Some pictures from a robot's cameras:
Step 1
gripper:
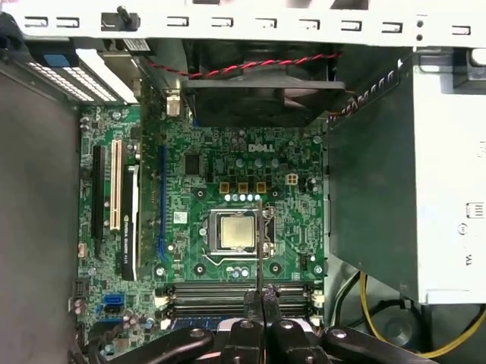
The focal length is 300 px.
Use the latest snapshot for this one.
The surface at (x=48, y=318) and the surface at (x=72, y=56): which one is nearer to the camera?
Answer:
surface at (x=72, y=56)
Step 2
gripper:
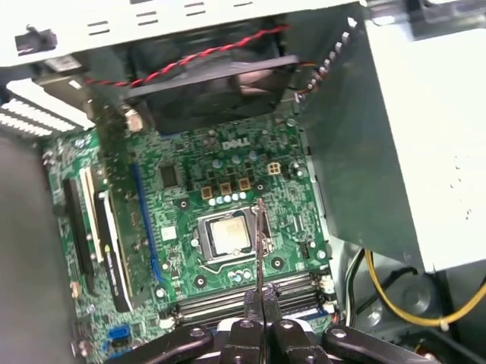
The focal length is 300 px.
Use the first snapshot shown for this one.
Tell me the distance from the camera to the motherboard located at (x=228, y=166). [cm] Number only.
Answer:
31
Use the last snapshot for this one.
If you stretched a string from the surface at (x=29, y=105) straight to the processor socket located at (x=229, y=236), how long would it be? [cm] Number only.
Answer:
19
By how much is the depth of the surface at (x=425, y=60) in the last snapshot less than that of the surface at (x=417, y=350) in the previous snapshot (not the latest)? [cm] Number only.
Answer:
15
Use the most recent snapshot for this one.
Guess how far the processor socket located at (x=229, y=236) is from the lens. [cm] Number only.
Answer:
28
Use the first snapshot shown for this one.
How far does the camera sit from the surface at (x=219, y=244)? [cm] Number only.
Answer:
30
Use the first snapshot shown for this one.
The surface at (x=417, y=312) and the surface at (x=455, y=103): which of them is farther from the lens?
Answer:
surface at (x=417, y=312)
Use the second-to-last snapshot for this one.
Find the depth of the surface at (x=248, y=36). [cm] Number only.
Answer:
15
